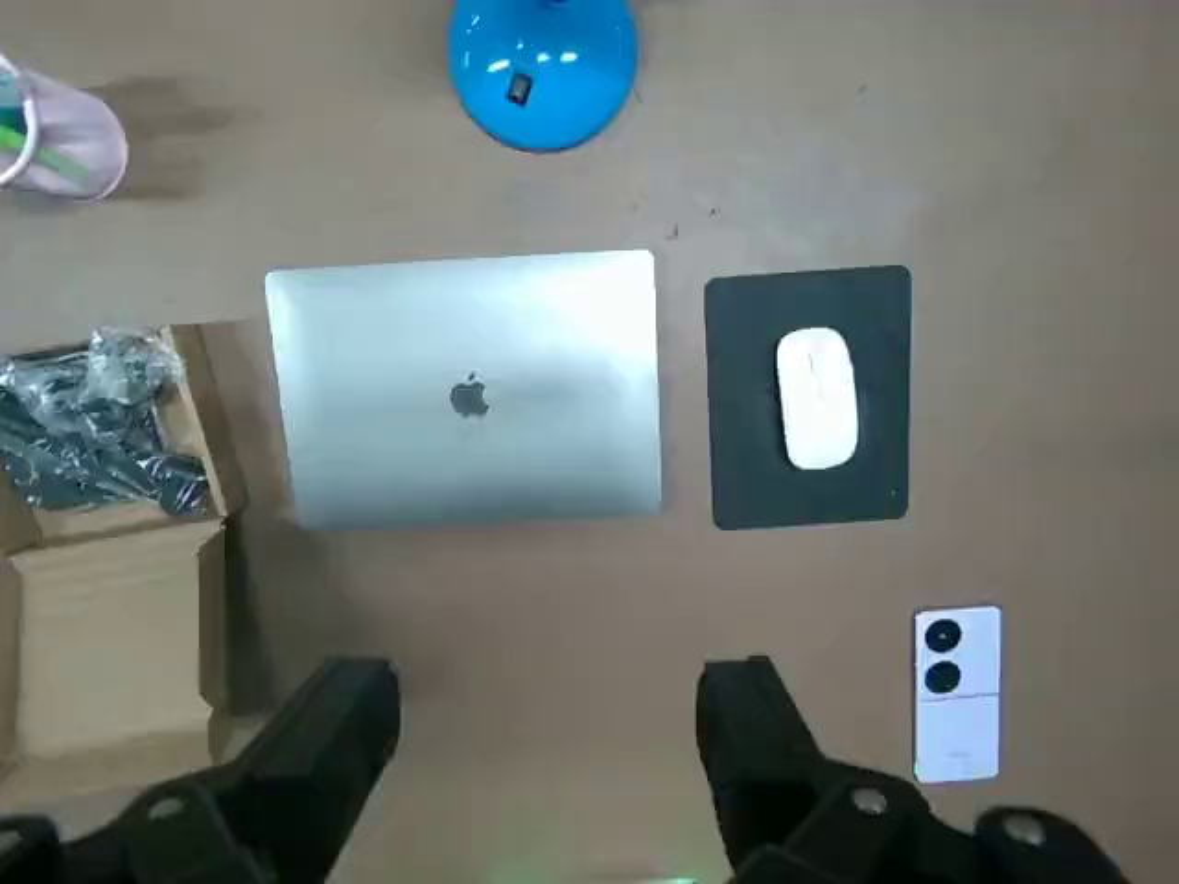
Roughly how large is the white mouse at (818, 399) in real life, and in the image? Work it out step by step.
Actual span ≈ 11.3 cm
Edges: (810, 328), (826, 468)
Apparent span = √((826 − 810)² + (468 − 328)²) = 141 px
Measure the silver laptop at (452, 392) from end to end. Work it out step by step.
Actual span ≈ 30.3 cm
Edges: (283, 401), (656, 382)
Apparent span = √((656 − 283)² + (401 − 382)²) = 373 px
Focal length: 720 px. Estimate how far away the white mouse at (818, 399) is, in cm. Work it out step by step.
Depth = focal length × actual span / apparent span = 720 × 11.3 / 141 = 57.7 cm
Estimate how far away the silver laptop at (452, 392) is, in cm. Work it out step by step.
Depth = focal length × actual span / apparent span = 720 × 30.3 / 373 = 58.5 cm
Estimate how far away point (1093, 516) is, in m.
0.596
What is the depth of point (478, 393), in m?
0.574
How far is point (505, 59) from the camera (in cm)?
52.4
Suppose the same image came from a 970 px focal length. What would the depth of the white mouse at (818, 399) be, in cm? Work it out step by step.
Depth = focal length × actual span / apparent span = 970 × 11.3 / 141 = 77.7 cm
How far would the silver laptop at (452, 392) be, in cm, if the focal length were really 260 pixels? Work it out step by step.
Depth = focal length × actual span / apparent span = 260 × 30.3 / 373 = 21.1 cm
